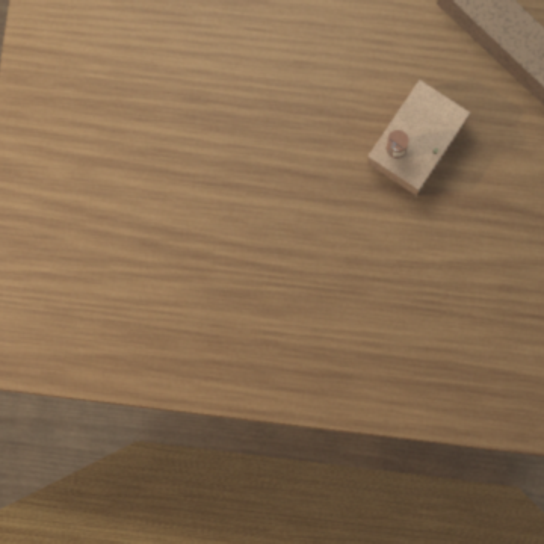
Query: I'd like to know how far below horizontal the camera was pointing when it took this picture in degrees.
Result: 83
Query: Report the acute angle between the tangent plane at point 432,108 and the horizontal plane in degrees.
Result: 0
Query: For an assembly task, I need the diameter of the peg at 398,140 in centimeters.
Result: 2.2
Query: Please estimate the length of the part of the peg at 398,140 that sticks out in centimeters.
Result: 4.1
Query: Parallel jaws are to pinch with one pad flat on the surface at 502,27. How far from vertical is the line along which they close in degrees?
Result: 0
